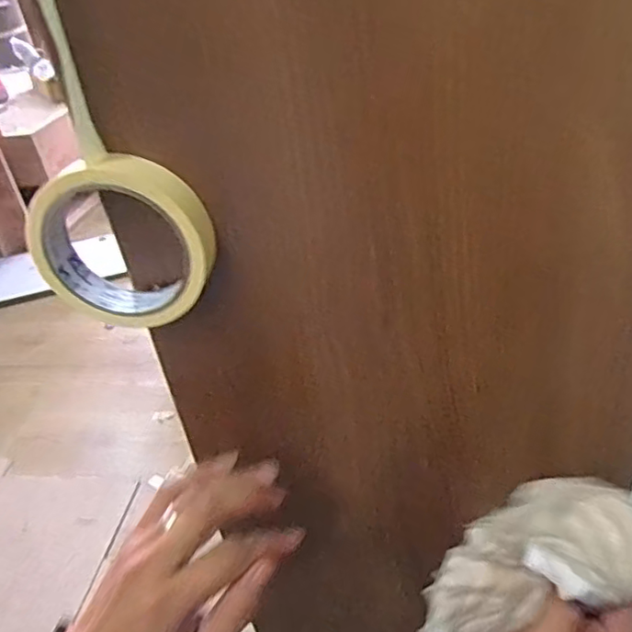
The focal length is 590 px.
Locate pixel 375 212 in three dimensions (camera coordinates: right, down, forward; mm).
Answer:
(33, -58, 328)

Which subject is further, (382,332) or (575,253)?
(382,332)

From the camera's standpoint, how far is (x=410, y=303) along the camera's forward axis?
361 millimetres

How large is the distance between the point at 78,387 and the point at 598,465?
1.445 m

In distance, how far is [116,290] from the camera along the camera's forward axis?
0.369m

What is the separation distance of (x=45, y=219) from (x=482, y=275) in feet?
0.803

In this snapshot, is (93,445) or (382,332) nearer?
(382,332)

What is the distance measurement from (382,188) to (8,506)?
1352mm

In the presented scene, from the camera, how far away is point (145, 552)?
0.363 meters

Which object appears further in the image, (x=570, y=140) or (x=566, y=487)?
(x=566, y=487)

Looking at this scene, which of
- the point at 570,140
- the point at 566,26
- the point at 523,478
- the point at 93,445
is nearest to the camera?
the point at 566,26

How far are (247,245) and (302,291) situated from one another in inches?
1.76

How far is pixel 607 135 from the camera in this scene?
0.287 meters

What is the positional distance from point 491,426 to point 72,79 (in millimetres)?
332

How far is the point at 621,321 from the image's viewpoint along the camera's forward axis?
13.55 inches

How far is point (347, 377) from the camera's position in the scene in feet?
1.335

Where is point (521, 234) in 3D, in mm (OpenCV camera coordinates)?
(114, -45, 322)

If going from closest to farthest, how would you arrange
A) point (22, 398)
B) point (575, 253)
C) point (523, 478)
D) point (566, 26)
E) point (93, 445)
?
point (566, 26) → point (575, 253) → point (523, 478) → point (93, 445) → point (22, 398)

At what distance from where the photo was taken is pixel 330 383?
412 mm

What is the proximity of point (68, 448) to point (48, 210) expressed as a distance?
1247 millimetres

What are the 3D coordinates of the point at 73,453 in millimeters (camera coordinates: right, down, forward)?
(-566, 321, 1434)

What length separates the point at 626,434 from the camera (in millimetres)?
399

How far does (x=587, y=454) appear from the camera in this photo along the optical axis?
0.415 metres
